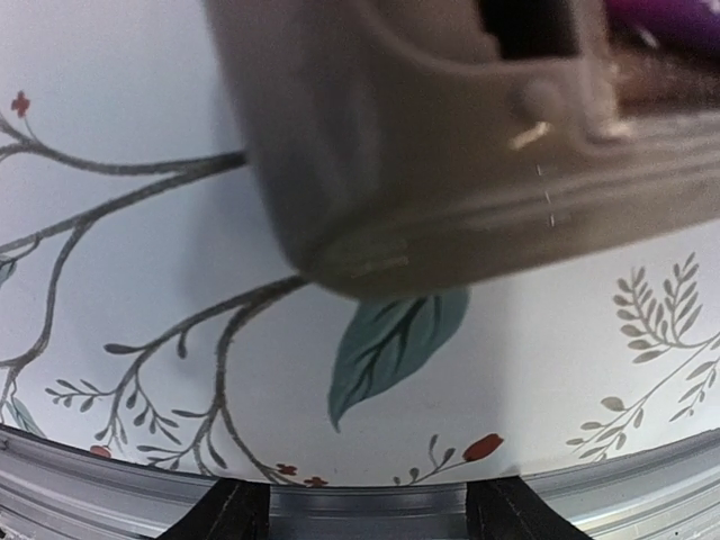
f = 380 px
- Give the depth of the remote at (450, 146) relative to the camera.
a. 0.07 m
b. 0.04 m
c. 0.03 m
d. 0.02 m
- b
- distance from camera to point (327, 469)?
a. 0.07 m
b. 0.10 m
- a
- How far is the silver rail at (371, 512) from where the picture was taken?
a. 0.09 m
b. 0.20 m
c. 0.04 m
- a
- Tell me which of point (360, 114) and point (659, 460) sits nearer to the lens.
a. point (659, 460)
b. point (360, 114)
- b
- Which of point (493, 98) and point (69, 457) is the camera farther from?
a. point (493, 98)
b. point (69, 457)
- b
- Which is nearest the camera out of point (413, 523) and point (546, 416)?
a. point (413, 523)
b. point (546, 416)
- b
